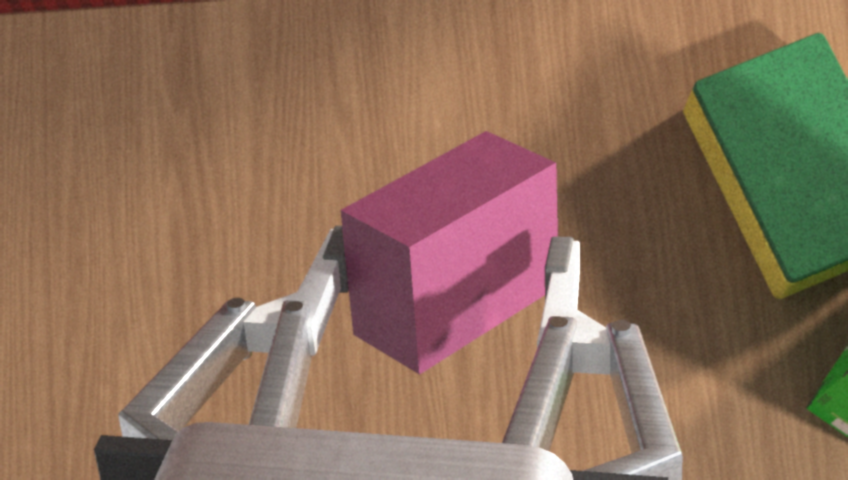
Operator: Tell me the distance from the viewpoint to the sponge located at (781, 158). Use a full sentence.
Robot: The z-distance from the camera to the sponge located at (781, 158) is 77.6 centimetres.
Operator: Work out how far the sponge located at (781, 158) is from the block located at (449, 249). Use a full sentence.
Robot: The sponge located at (781, 158) and the block located at (449, 249) sit about 37.3 centimetres from each other.
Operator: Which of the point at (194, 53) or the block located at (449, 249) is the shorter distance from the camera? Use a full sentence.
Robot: Out of the point at (194, 53) and the block located at (449, 249), closest to the camera is the block located at (449, 249).
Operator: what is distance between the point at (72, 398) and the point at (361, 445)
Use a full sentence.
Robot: A straight line from the point at (72, 398) to the point at (361, 445) would be 44.8 centimetres long.
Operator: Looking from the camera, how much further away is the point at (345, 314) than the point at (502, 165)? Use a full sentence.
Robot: Taking the point at (502, 165) as the reference, the point at (345, 314) is farther away by 33.5 centimetres.
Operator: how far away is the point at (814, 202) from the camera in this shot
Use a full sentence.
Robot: From the lens, the point at (814, 202) is about 77.0 centimetres away.
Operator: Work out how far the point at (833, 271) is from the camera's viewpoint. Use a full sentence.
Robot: The depth of the point at (833, 271) is 78.0 centimetres.
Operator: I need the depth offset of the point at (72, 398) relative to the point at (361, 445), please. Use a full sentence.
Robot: Behind the point at (361, 445), at a greater camera distance, sits the point at (72, 398), by 42.3 centimetres.
